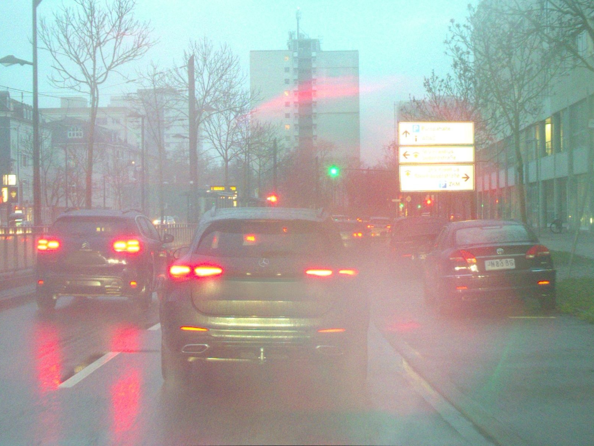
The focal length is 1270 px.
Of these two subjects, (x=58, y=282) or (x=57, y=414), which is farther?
(x=58, y=282)

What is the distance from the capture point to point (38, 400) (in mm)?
10558

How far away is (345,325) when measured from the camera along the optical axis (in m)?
10.4

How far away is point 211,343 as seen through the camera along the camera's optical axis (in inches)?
410

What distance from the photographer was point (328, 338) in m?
10.4

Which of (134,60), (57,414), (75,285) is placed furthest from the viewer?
(134,60)

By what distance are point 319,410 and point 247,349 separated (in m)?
0.77

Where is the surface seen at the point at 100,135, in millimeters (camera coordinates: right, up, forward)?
(-5390, 2389, 34785)

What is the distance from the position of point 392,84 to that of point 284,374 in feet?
120

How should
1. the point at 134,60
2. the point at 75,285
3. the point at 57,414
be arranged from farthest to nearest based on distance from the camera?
1. the point at 134,60
2. the point at 75,285
3. the point at 57,414

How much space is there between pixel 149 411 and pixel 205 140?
225 centimetres

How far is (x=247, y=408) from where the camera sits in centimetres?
1043

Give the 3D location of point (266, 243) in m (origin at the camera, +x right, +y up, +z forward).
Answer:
(-0.25, -0.16, 10.46)

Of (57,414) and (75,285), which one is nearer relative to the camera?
(57,414)

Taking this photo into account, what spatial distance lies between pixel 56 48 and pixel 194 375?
2459 centimetres

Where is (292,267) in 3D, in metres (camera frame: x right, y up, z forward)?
(-0.04, -0.36, 10.46)

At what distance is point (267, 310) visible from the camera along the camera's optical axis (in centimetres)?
1044

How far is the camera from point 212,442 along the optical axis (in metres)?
10.3

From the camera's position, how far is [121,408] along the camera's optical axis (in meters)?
10.2

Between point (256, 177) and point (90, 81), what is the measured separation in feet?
81.4

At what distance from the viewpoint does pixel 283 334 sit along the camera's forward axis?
10.4 metres

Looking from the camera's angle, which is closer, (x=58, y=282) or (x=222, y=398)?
(x=222, y=398)

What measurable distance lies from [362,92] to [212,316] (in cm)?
3638
